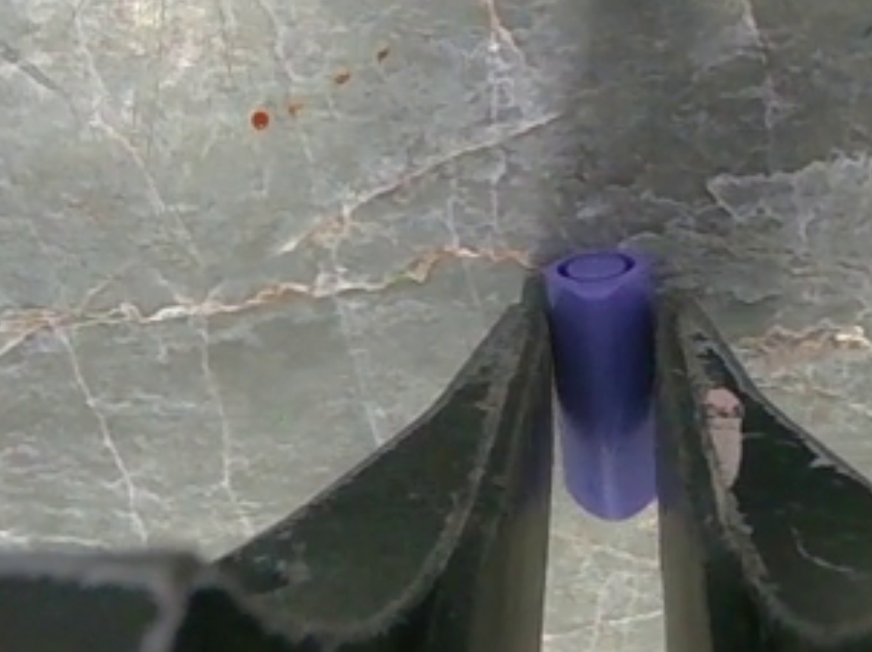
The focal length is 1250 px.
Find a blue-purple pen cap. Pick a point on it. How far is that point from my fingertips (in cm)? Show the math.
Where the fingertips would meet: pixel (600, 330), depth ≈ 14.9 cm
Blue-purple pen cap: pixel (602, 284), depth ≈ 14.0 cm
Ahead = object depth − fingertip depth = 14.0 − 14.9 = -0.9 cm
Right of the fingertips ≈ 0.0 cm
Down from the fingertips ≈ -0.6 cm
Distance = √(ahead² + right² + down²) = √((-0.9)² + 0.0² + (-0.6)²) = 1.1 cm
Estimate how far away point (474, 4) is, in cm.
13.9
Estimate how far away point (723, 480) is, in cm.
9.0
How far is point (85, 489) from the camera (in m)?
0.16
